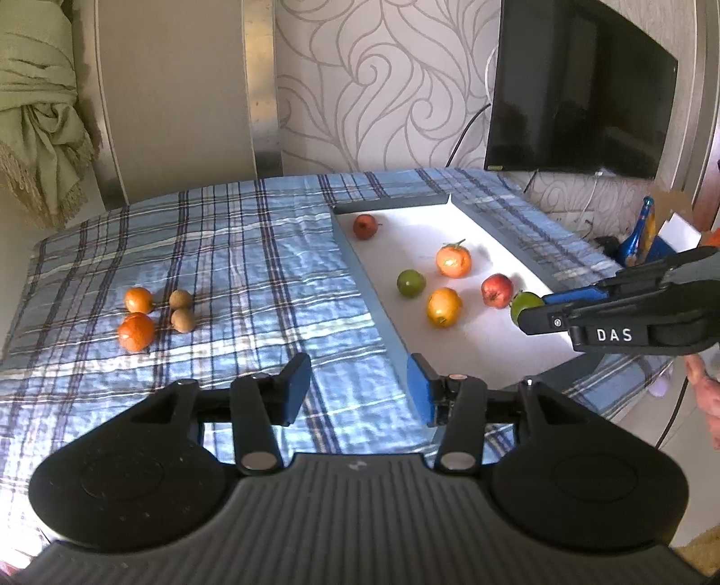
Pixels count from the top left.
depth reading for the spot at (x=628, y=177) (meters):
0.871
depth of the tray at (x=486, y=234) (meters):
0.387
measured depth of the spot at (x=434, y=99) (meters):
0.669
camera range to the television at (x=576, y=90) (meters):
0.627
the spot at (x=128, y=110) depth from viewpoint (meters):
0.460
